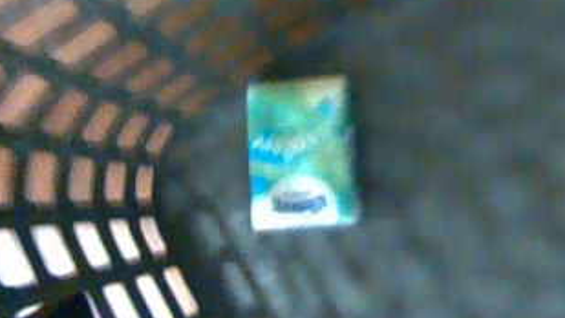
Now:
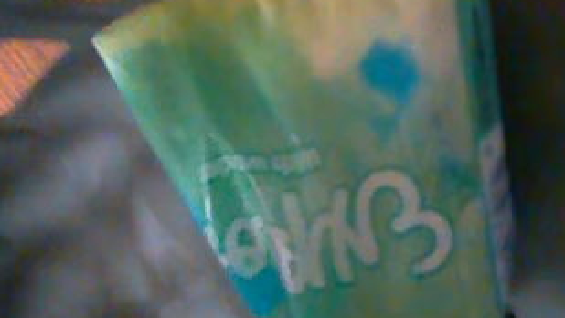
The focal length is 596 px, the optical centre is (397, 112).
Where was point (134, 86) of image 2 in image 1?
[259, 104]
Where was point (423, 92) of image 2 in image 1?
[332, 113]
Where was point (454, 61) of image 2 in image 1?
[340, 107]
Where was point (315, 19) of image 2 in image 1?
[309, 93]
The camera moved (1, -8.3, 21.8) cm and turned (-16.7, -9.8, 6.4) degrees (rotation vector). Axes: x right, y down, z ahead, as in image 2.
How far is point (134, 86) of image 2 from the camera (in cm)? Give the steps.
In image 1: (259, 104)
Lens distortion: small
With the camera's turn undone = (259, 104) rotated by (16.7, 9.8, -6.4) degrees = (350, -63)
Disparity in x = 350 − 134 = 216 px
Pixels from centre = 350 − 397 = -47 px
Depth = (focal length × move right − pixels from centre × move ahead) / disparity = (596 × 1 − (-47) × 21.8) / 216 = (596 − (-1024.6)) / 216 = 1620.6 / 216 = 7.5 cm
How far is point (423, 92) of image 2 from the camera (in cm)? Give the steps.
In image 1: (332, 113)
Lens distortion: small
With the camera's turn undone = (332, 113) rotated by (16.7, 9.8, -6.4) degrees = (425, -64)
Disparity in y = -64 − 92 = -156 px
Pixels from centre = -64 − 112 = -176 px
Depth = (focal length × move down − pixels from centre × move ahead) / disparity = (596 × (-8.3) − (-176) × 21.8) / (-156) = (-4946.8 − (-3836.8)) / (-156) = -1110 / (-156) = 7.1 cm
